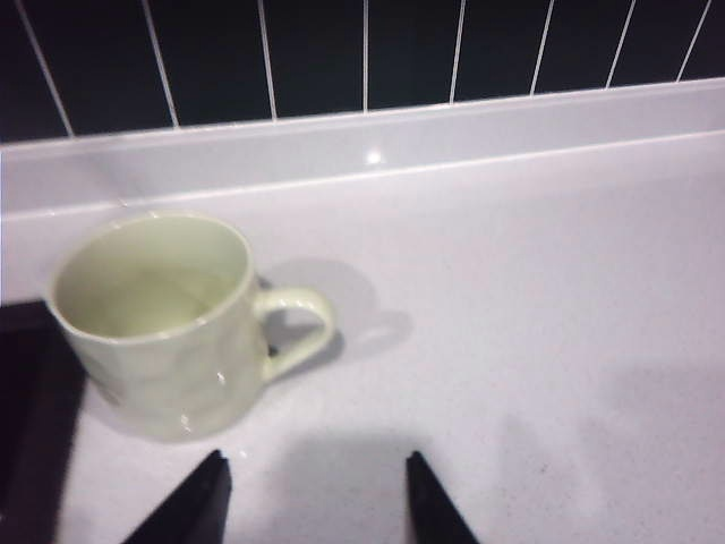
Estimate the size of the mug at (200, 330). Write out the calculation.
True span ~ 11.6 cm
Edges: (112, 223), (255, 397)
Apparent span = sqrt((255 - 112)**2 + (397 - 223)**2) = 225 px
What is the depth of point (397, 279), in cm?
36.8
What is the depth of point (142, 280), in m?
0.280
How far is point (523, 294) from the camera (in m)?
0.358
